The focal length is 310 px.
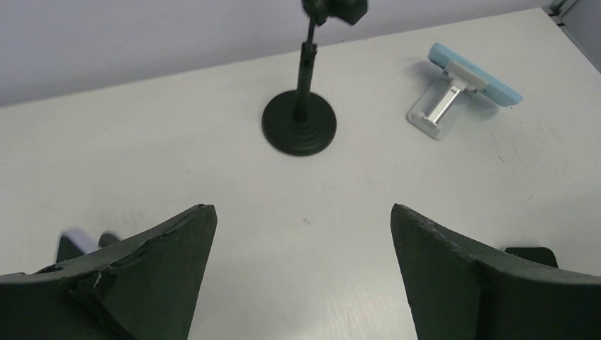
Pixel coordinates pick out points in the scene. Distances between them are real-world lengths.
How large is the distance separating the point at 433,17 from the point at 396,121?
0.253 m

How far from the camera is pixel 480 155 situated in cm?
46.9

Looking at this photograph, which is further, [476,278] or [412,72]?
[412,72]

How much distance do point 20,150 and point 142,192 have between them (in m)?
0.193

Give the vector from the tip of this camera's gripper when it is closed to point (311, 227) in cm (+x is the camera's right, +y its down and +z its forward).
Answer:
(1.0, 5.4, 25.8)

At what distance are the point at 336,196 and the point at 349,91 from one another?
18.8 cm

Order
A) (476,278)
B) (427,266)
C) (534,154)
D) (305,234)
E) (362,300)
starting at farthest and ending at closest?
1. (534,154)
2. (305,234)
3. (362,300)
4. (427,266)
5. (476,278)

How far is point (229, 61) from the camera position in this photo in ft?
1.690

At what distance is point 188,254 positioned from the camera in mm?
118

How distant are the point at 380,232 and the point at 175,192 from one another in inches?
11.10

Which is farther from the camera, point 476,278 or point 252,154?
point 252,154

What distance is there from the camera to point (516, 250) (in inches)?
15.79

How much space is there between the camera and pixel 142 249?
0.088 metres

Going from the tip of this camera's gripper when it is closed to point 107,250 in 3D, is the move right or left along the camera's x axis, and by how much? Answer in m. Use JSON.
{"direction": "left", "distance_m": 0.056}

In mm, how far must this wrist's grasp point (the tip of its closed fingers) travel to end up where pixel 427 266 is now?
64

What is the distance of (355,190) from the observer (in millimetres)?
433

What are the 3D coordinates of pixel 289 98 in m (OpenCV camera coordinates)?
(-0.024, -0.115, 0.475)

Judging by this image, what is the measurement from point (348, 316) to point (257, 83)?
371 millimetres

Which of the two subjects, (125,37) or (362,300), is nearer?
(362,300)

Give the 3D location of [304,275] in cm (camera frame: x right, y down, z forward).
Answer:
(-0.1, 12.8, 38.1)

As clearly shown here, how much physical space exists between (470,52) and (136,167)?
0.600m

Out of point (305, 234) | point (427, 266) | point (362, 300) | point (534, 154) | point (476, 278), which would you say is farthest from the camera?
point (534, 154)

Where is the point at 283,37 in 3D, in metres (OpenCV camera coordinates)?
(-0.036, -0.224, 0.508)

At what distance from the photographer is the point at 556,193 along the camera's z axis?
0.450 m

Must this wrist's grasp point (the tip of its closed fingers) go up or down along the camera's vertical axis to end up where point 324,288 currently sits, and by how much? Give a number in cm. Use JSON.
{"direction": "down", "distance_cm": 12.3}

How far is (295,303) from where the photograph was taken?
367 millimetres

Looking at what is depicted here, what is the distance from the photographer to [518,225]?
0.425 meters
